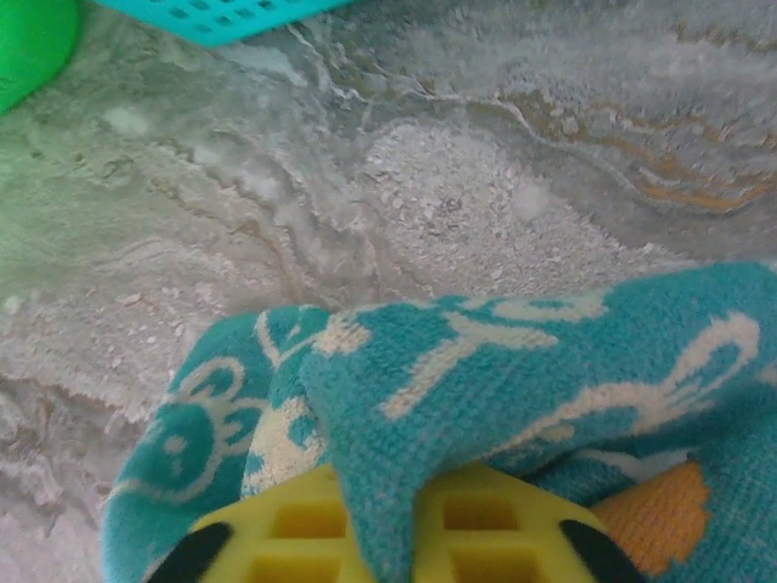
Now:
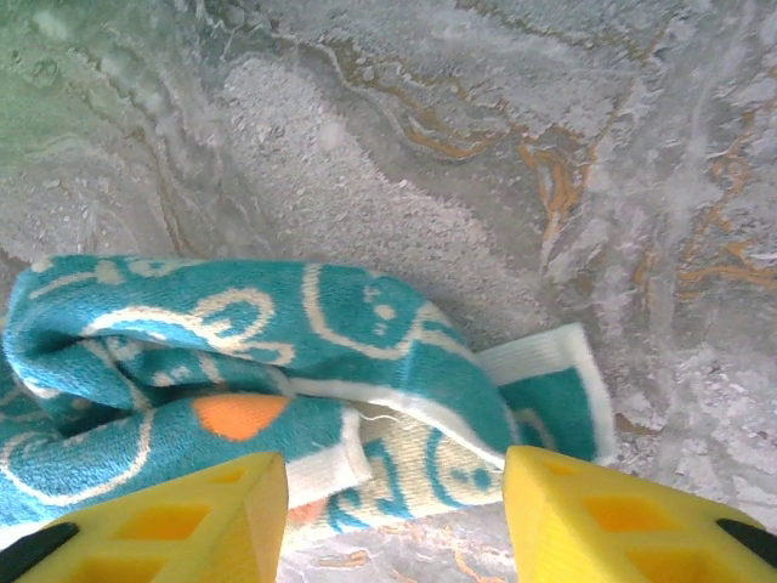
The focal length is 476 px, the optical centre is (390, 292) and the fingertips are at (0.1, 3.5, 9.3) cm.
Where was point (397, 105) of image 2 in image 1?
[619, 156]
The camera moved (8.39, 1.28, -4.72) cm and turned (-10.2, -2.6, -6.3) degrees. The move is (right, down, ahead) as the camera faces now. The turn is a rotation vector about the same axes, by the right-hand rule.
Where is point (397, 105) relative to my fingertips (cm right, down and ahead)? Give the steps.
Match in image 1: (619, 156)
Lens distortion: small
With the camera's turn undone = (619, 156) rotated by (10.2, 2.6, 6.3) degrees = (683, 84)
Disparity in x = 683 - 397 = 286 px
Pixels from centre = 683 - 390 = 293 px
Depth = (focal length * move right - pixels from centre * move ahead) / disparity = (476 * 8.39 - 293 * (-4.72)) / 286 = (3993.64 - (-1382.96)) / 286 = 5376.6 / 286 = 18.8 cm
Right of the camera = (x - centre x) * depth / focal length = (397 - 390) * 18.8 / 476 = 0.3 cm
Down from the camera = (y - centre y) * depth / focal length = (105 - 292) * 18.8 / 476 = -7.4 cm
From the fingertips = (right, down, depth) - fingertips = (0.3, -7.4, 18.8) - (0.1, 3.5, 9.3) = (0.2, -10.9, 9.5) cm
Between the fingers? no
